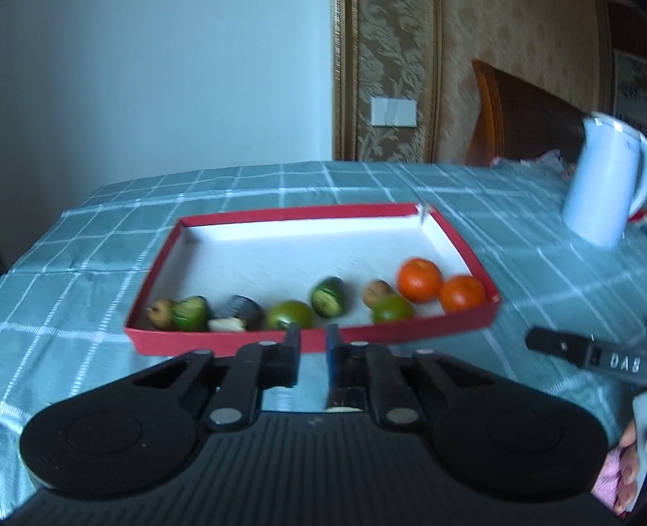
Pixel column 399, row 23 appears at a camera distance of 69 centimetres.
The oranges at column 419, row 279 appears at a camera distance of 25 centimetres.
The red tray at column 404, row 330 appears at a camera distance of 22 centimetres.
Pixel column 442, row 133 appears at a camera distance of 101 centimetres.
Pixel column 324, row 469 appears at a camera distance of 4 centimetres.
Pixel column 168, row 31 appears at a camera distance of 56 centimetres.
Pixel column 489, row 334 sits 23 centimetres from the camera.
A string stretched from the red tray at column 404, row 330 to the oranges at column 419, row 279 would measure 6 centimetres.
